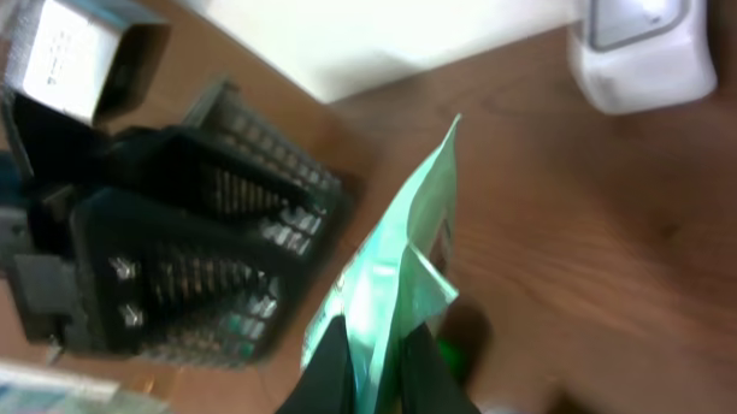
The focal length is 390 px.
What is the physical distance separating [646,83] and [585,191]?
10.1cm

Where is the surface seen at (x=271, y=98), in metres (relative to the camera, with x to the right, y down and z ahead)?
(-0.251, -0.282, 1.009)

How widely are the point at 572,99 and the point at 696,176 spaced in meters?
0.157

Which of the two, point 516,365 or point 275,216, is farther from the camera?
point 516,365

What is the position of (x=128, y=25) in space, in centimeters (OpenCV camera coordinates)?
(-8.6, -6.5, 13.8)

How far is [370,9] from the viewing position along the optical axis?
627 millimetres

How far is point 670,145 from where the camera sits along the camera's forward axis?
317 mm

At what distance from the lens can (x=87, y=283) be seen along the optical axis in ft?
0.446

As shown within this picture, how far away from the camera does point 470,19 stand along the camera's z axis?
548mm

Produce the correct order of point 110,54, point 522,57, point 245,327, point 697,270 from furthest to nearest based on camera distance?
point 245,327 > point 522,57 > point 697,270 > point 110,54

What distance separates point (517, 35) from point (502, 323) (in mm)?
394

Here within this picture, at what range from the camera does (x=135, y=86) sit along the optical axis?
169mm

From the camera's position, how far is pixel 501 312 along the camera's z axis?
36.2cm

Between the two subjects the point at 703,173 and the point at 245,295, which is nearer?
the point at 245,295

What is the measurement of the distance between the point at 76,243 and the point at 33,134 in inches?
2.69

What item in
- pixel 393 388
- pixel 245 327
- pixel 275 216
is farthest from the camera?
pixel 245 327

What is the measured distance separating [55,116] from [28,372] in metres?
0.894

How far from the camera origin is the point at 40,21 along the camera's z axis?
13.0cm

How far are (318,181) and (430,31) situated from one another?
0.962ft

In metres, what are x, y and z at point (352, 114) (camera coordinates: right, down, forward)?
(-0.036, -0.203, 0.860)

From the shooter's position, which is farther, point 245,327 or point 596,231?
point 245,327

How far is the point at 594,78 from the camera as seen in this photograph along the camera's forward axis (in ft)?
1.126

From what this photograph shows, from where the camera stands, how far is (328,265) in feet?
2.083
